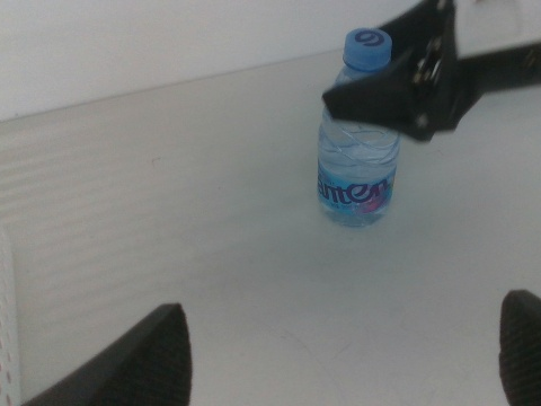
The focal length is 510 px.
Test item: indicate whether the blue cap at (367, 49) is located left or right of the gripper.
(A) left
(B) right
B
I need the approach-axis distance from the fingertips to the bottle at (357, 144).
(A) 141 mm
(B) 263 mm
B
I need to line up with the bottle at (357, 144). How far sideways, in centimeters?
right: 1.4 cm
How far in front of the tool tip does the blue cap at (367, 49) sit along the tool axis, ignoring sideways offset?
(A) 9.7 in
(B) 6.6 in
A
